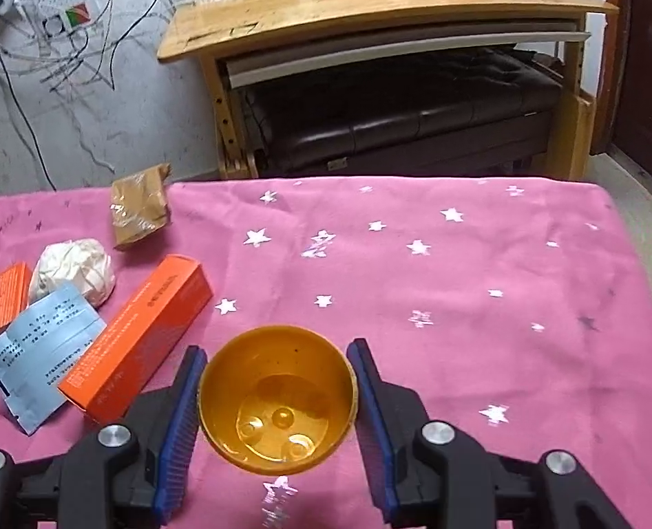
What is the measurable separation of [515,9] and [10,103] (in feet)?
5.260

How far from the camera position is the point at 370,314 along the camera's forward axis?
0.197 metres

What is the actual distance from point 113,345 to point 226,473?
75 mm

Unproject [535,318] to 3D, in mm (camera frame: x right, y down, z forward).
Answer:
(99, 25, 181)

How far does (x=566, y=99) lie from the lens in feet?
3.243

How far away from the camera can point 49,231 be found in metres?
0.280

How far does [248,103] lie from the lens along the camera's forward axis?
1.030 metres

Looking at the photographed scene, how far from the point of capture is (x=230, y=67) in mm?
747

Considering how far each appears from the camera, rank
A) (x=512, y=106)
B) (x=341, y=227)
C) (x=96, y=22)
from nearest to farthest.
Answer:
(x=341, y=227) < (x=512, y=106) < (x=96, y=22)

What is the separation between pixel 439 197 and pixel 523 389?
5.08 inches

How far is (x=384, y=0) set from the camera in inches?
29.82

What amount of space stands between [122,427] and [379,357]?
12.4cm

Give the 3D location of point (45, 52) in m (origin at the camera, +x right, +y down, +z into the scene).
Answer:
(-0.929, -0.724, 1.064)

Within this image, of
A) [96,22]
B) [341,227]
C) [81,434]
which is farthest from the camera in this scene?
[96,22]

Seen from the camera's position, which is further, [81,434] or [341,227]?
[341,227]

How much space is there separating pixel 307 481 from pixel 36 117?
1.601 meters

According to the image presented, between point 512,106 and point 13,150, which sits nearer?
point 512,106

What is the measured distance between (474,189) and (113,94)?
1405 millimetres

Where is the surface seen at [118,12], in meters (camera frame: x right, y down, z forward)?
(-0.646, -0.819, 1.065)

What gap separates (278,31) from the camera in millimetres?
668

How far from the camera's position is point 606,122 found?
1450 millimetres

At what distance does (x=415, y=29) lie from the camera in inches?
29.85
